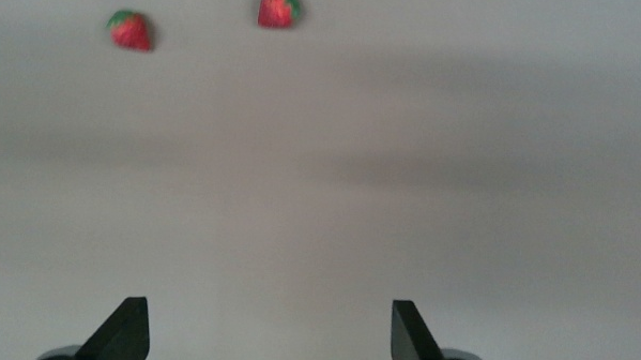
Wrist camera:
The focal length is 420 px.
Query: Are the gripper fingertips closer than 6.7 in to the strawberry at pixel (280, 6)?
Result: no
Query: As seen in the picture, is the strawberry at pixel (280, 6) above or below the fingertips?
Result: above
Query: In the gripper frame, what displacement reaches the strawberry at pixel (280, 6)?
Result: left 0.2 in, then up 6.5 in, then forward 8.0 in
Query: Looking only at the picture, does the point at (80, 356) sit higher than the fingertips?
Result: no
